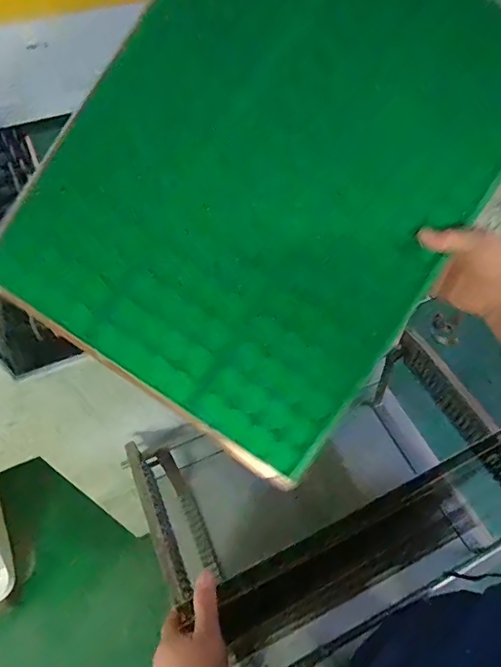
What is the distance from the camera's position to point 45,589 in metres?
1.386

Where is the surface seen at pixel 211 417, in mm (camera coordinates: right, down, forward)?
(-41, 90, 486)

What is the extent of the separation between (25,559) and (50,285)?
126.1 centimetres

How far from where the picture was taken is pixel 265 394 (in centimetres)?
47.8

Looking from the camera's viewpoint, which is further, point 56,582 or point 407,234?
point 56,582

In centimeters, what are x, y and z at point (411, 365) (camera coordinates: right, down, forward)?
(33.2, 6.5, 90.7)

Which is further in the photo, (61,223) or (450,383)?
(450,383)

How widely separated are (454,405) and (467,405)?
30 mm

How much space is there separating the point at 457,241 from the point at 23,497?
1485 mm

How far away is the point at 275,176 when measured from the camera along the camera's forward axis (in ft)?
1.561

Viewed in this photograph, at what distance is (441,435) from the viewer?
1.165 meters

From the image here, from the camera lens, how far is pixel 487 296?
17.69 inches

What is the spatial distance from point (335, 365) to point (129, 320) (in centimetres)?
22.5

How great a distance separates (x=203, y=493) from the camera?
3.131 feet

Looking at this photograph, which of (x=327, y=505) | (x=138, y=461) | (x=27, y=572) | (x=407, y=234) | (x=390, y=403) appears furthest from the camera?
(x=27, y=572)

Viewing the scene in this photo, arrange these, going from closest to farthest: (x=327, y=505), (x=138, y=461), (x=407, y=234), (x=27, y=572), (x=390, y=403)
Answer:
1. (x=407, y=234)
2. (x=138, y=461)
3. (x=327, y=505)
4. (x=390, y=403)
5. (x=27, y=572)

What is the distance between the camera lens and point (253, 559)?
0.922m

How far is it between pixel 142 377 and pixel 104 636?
127.5 centimetres

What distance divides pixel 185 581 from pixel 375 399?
0.606 metres

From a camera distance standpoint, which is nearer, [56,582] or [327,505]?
[327,505]

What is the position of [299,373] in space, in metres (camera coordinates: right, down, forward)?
(0.054, 0.043, 0.473)

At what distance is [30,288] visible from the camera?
48.8 cm

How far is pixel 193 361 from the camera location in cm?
48.4
